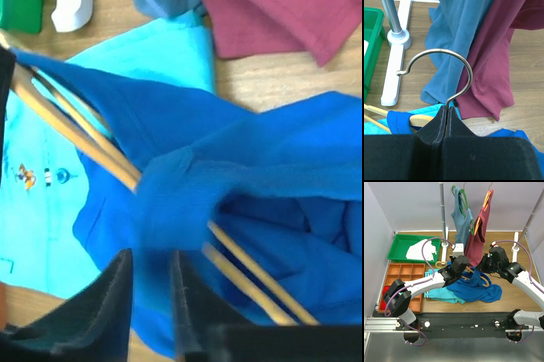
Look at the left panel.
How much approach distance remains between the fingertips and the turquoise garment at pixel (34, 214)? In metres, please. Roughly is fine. 0.19 m
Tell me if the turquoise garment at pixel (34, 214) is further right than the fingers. No
